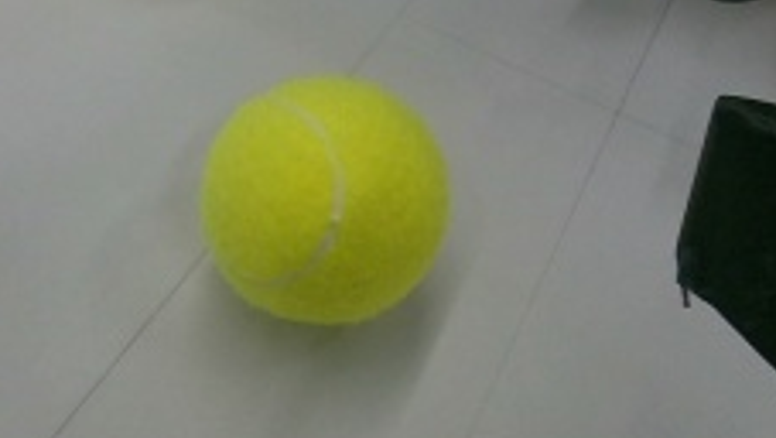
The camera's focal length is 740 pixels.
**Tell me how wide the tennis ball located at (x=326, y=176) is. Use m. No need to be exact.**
Roughly 0.06 metres.

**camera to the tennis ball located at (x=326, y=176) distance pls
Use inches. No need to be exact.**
7 inches.

